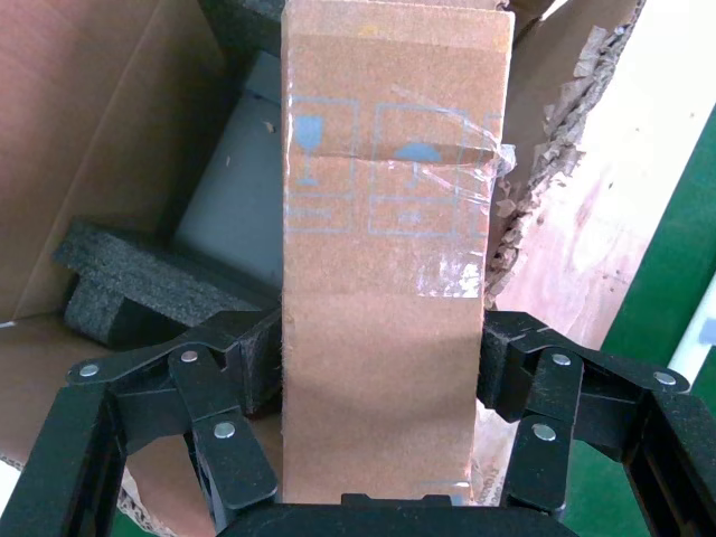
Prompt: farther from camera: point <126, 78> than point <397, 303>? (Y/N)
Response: Y

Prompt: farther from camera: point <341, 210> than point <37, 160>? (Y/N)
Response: N

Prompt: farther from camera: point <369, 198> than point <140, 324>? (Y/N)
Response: N

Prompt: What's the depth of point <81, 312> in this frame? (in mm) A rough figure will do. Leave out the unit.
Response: 396

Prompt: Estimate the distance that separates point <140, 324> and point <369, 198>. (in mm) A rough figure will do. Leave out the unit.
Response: 366

